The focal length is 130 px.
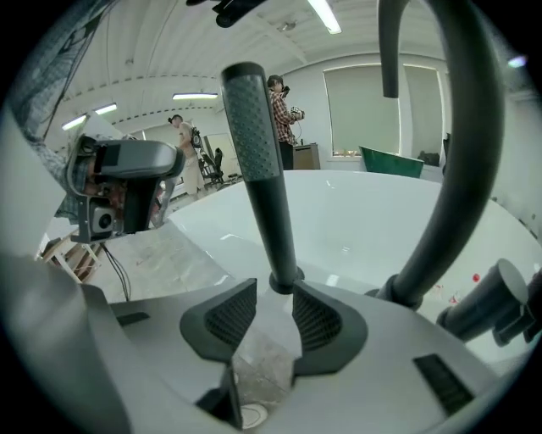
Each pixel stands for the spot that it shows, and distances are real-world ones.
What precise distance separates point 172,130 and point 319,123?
4811mm

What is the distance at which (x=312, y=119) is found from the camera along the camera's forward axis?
9.632 ft

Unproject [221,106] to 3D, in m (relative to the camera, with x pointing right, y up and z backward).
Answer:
(-1.937, 4.136, -3.795)

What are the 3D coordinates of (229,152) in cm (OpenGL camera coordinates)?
(-167.2, 248.1, -459.4)

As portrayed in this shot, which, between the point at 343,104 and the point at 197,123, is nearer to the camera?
the point at 343,104

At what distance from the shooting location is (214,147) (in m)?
4.158

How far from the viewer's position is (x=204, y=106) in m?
3.645

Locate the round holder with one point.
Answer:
[284,282]

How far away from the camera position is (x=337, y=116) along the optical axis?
2.643 m

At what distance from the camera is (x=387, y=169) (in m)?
1.971

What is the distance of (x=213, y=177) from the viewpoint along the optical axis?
3832mm

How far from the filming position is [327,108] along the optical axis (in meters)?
2.604

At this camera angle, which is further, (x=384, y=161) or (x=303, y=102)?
(x=303, y=102)

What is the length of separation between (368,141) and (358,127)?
0.445m

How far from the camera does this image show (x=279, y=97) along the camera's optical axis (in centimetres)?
107.1

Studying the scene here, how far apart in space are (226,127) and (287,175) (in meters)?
5.448

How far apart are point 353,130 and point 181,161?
12.856ft

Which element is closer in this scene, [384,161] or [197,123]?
[384,161]

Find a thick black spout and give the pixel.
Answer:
(454, 169)
